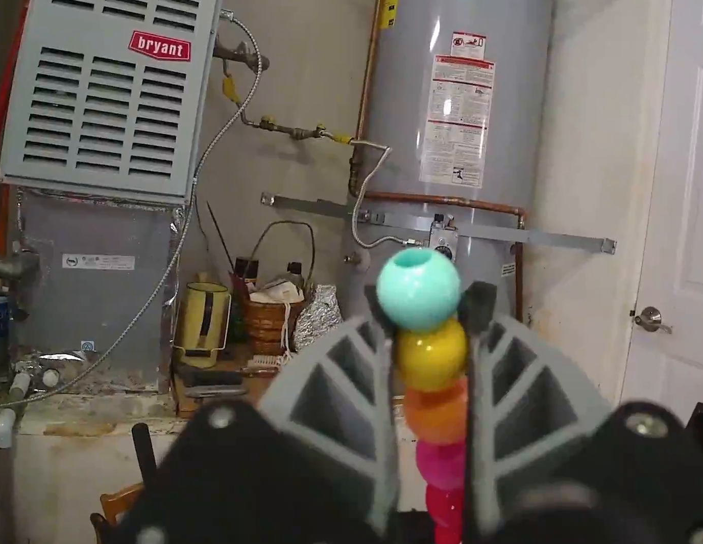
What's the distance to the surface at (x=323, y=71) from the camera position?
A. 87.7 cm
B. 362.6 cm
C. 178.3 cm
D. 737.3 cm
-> C.
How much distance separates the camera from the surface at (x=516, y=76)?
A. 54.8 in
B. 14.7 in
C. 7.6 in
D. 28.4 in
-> A.
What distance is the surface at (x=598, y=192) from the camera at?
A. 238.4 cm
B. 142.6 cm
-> B.
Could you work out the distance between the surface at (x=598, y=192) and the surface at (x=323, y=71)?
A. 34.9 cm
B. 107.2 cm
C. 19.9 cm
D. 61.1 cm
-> B.
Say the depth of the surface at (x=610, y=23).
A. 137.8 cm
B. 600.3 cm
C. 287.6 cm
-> A.
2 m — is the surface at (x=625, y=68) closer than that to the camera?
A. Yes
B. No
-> A.
